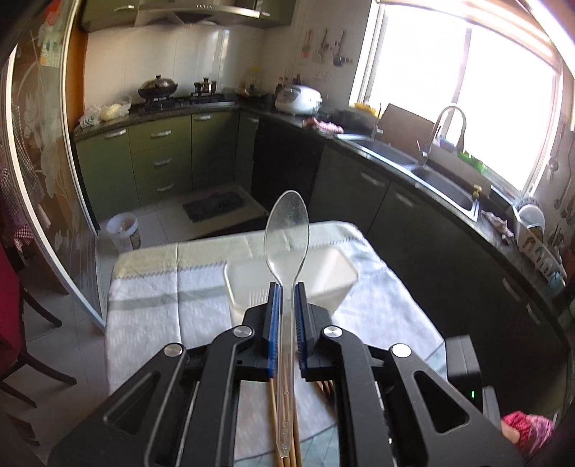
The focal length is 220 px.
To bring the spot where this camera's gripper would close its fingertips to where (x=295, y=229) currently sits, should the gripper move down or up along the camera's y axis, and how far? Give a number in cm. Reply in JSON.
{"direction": "up", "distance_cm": 3.9}

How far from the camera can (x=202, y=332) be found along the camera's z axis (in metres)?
0.31

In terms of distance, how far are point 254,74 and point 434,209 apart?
210.1 cm

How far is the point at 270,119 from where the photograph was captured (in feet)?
4.22

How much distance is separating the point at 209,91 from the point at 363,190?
1.49m

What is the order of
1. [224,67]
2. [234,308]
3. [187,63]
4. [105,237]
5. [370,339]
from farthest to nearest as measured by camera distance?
1. [224,67]
2. [187,63]
3. [105,237]
4. [370,339]
5. [234,308]

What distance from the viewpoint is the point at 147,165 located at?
1320 mm

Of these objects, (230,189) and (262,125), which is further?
(230,189)

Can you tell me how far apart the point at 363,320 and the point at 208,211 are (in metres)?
1.56

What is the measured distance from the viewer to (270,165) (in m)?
1.46

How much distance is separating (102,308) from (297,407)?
1211 millimetres

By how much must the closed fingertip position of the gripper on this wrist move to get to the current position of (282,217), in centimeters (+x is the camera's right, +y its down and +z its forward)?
(-0.2, -4.7, 1.9)

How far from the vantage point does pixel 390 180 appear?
844 mm

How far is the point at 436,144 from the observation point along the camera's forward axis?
1.04 meters

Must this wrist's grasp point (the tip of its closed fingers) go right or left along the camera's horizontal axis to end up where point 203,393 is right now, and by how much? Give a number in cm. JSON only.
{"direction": "left", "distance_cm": 2.3}

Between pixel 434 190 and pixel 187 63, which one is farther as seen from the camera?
pixel 187 63

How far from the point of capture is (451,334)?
2.514 feet

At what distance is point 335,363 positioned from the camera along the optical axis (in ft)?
0.23

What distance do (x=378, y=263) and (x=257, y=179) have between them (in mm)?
1336

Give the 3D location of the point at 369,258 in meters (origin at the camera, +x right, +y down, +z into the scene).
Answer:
(0.204, 0.055, 0.508)

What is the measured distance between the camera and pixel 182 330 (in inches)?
11.99

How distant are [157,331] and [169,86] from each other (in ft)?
5.51

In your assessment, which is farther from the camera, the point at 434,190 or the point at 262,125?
the point at 262,125

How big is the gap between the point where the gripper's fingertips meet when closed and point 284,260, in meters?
0.02

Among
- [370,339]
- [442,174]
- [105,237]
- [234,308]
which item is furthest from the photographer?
[105,237]

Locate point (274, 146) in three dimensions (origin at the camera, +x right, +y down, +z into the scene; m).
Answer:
(-0.074, -0.577, 1.358)

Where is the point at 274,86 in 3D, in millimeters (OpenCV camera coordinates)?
(-104, -1400, 1743)
